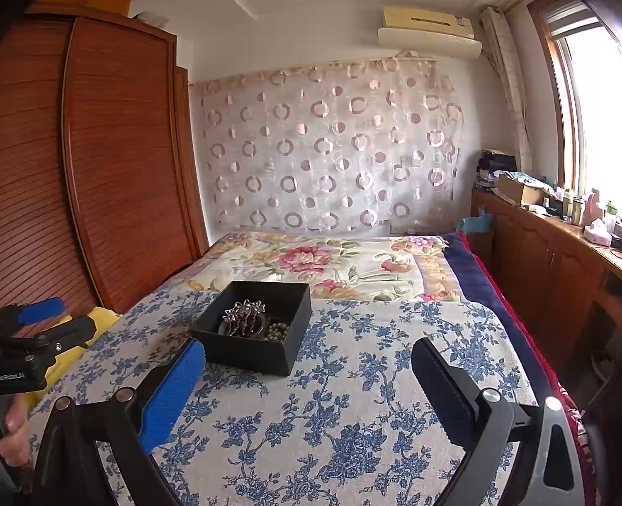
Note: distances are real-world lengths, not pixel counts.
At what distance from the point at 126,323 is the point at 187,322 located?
153mm

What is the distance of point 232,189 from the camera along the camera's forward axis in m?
2.26

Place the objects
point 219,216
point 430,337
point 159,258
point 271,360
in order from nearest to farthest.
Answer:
point 271,360, point 430,337, point 159,258, point 219,216

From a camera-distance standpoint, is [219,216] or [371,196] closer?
[371,196]

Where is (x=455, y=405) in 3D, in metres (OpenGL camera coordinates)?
(0.047, -0.049, -0.062)

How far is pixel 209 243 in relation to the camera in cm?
246.0

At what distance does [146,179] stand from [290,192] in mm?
1330

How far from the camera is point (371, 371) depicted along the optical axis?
0.27 m

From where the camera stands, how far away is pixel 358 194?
210.7cm

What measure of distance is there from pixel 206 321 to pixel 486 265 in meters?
1.91

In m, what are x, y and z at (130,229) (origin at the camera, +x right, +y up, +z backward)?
(-0.812, 0.119, -0.945)

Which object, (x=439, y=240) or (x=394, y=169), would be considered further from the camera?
(x=394, y=169)

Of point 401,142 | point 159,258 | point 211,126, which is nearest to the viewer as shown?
point 159,258

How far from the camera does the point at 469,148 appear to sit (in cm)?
175.1

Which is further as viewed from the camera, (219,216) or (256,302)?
(219,216)

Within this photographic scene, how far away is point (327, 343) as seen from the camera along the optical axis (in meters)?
0.33

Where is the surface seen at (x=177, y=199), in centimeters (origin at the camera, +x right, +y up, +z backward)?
(-74.9, 31.5, -128.3)

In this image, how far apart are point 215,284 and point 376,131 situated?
1.69m

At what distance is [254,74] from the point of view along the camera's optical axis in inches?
71.59

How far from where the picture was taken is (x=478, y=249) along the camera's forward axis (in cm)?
156.7

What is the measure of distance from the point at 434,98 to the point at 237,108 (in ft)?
5.56

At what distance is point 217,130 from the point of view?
2061mm

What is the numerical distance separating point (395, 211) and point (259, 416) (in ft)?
6.88
